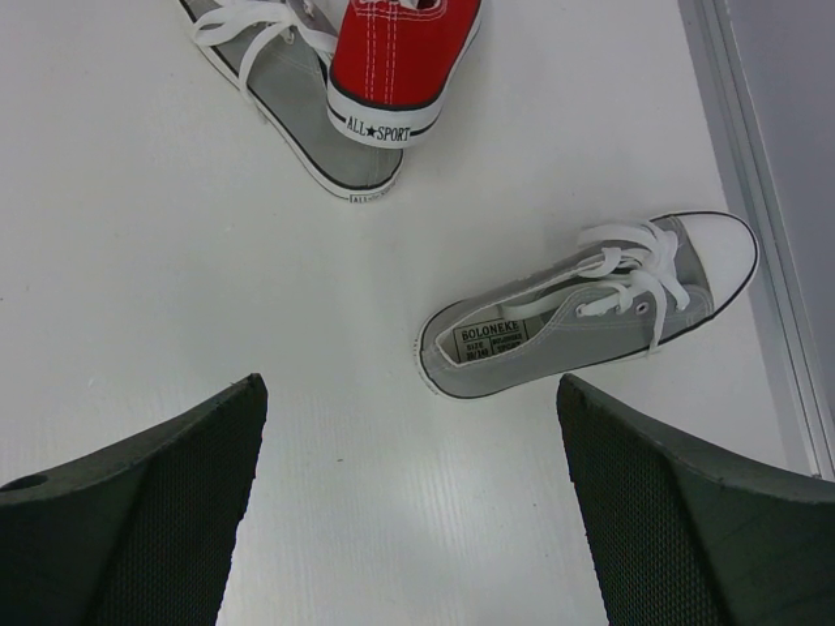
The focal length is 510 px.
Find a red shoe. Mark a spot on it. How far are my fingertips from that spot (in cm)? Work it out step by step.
Where the fingertips would meet: at (408, 385), depth ≈ 14.9 cm
Red shoe: at (401, 48), depth ≈ 24.4 cm
Ahead = object depth - fingertip depth = 24.4 - 14.9 = 9.5 cm
Right of the fingertips ≈ -0.5 cm
Down from the fingertips ≈ -14.9 cm
Distance = √(ahead² + right² + down²) = √(9.5² + (-0.5)² + (-14.9)²) = 17.7 cm
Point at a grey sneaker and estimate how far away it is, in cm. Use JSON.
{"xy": [645, 283], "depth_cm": 29.8}
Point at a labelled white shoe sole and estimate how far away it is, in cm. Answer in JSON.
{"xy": [369, 124], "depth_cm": 26.8}
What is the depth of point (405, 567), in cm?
33.0
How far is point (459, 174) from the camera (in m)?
0.379
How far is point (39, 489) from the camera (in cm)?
7.0
